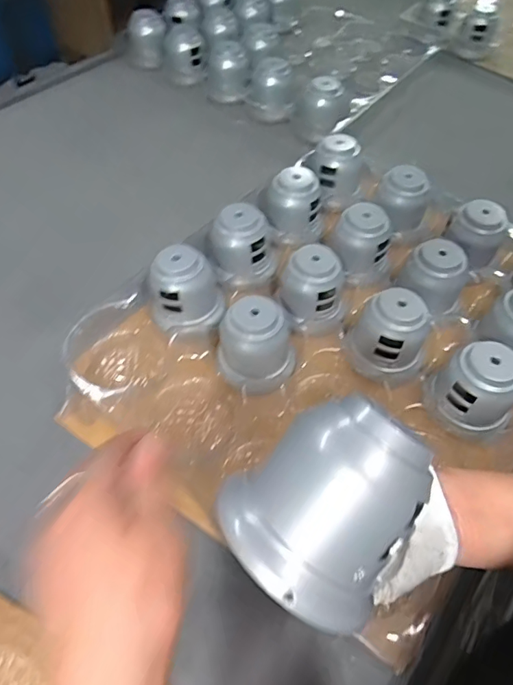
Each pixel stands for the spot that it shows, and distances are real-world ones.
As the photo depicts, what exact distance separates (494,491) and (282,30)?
48.40 inches

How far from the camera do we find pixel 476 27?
3.580 ft

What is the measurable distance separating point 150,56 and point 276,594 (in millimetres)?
1116

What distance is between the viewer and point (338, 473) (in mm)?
203

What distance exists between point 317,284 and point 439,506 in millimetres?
303

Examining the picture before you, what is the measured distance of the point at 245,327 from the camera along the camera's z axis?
1.568ft

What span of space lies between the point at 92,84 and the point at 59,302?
45.6cm

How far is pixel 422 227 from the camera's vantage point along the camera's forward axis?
64.5 cm

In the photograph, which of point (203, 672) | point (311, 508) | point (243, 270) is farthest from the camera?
point (243, 270)

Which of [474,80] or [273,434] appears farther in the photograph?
[474,80]

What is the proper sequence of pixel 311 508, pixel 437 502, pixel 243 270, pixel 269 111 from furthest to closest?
pixel 269 111 → pixel 243 270 → pixel 437 502 → pixel 311 508

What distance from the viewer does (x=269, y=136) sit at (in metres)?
0.852

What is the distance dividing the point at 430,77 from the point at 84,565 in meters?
1.141

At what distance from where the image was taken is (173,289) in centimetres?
52.2

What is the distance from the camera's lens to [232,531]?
0.208 metres

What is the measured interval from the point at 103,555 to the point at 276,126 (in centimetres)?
80.9

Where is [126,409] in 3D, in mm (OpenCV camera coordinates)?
(-138, 71, 499)

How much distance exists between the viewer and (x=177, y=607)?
0.637 feet

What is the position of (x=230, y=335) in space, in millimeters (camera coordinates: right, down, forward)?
(-26, -7, 482)

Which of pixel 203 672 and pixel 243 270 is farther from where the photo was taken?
pixel 243 270

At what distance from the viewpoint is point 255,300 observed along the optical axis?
19.39 inches

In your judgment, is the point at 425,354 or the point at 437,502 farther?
the point at 425,354

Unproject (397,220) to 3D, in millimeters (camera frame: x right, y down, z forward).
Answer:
(195, -168, 651)
